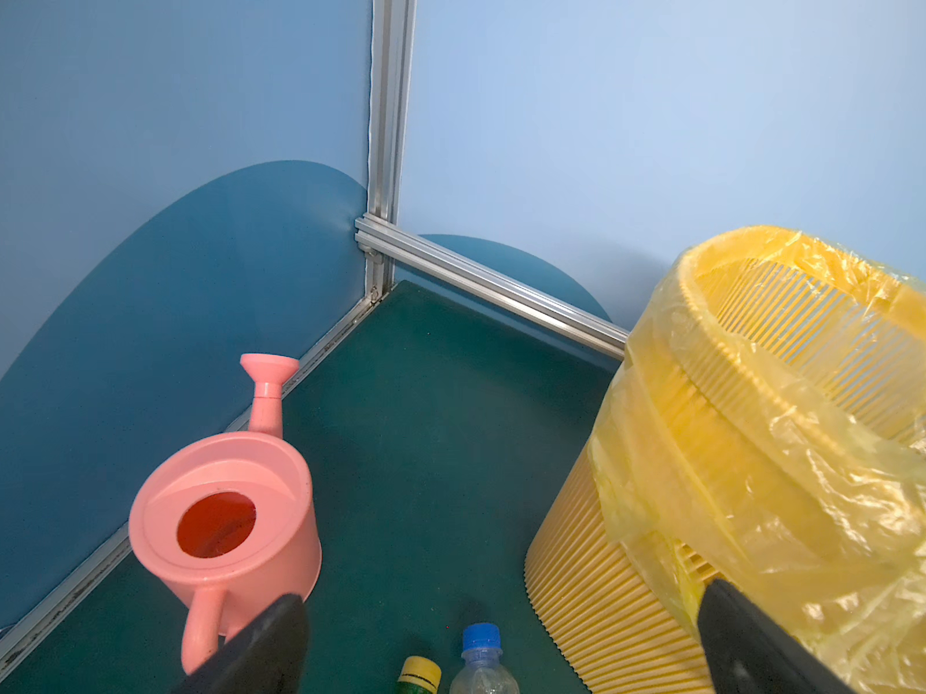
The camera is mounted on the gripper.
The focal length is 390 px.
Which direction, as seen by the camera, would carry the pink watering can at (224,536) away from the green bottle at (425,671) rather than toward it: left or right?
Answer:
left
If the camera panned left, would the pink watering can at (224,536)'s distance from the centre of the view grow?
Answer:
no
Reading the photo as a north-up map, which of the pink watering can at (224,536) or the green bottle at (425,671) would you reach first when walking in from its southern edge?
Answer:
the green bottle
